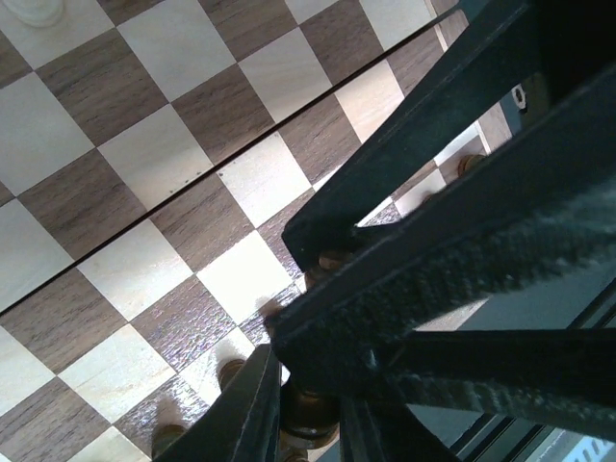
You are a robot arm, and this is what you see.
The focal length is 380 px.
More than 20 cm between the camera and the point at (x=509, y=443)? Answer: Yes.
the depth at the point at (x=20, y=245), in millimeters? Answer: 128 mm, roughly.
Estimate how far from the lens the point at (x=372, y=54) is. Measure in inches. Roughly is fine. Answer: It's roughly 7 in from the lens.
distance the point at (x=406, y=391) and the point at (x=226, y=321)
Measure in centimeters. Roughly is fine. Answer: Somewhere around 11 cm.
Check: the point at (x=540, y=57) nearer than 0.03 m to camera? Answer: No.
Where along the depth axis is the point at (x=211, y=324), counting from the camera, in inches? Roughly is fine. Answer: About 6 in.
